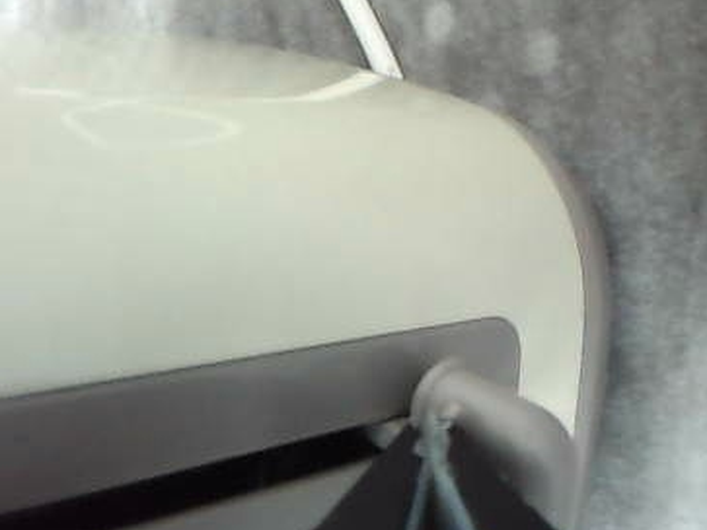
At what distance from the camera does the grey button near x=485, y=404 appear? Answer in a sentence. Looking through the camera, the grey button near x=485, y=404 is about 5.3 inches away.
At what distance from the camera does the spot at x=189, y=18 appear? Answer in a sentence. Looking through the camera, the spot at x=189, y=18 is about 13.0 inches away.
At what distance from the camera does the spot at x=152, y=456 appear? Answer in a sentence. Looking through the camera, the spot at x=152, y=456 is about 4.5 inches away.
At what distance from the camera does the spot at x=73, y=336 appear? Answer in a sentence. Looking through the camera, the spot at x=73, y=336 is about 4.3 inches away.
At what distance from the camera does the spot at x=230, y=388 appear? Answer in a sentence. Looking through the camera, the spot at x=230, y=388 is about 4.7 inches away.
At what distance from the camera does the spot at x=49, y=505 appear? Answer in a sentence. Looking through the camera, the spot at x=49, y=505 is about 4.6 inches away.
